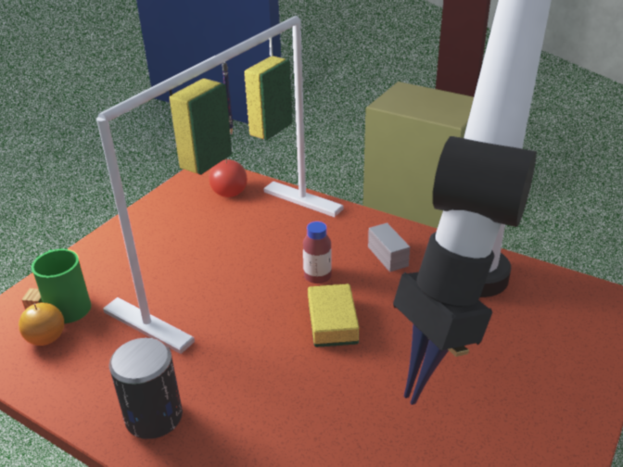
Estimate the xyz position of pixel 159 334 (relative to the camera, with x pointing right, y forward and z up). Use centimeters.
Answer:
(-21.9, 97.6, -14.7)

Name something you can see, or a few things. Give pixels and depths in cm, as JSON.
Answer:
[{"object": "can", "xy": [146, 387], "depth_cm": 78.6}, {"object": "block", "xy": [388, 246], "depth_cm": 109.0}, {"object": "mug", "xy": [62, 285], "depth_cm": 97.7}, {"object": "sponge", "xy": [201, 125], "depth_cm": 90.5}]

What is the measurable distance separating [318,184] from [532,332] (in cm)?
174.6

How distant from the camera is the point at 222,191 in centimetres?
126.1

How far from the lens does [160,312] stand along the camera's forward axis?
1.033m

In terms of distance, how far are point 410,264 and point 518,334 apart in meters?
0.213

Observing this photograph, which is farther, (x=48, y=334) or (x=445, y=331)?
(x=48, y=334)

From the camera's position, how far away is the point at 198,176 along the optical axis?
1.359 meters

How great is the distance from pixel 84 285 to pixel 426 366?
1.799 feet

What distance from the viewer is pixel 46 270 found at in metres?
1.021

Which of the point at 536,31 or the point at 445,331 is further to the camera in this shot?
the point at 536,31

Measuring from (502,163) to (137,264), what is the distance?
1.731 feet

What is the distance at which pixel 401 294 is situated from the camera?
735mm

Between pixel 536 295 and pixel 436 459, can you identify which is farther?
pixel 536 295

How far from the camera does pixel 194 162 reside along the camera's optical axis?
93.0 centimetres

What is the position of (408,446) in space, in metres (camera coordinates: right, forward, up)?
(0.118, 0.830, -0.259)

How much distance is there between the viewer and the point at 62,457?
65.47 inches

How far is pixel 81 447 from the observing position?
2.739 feet
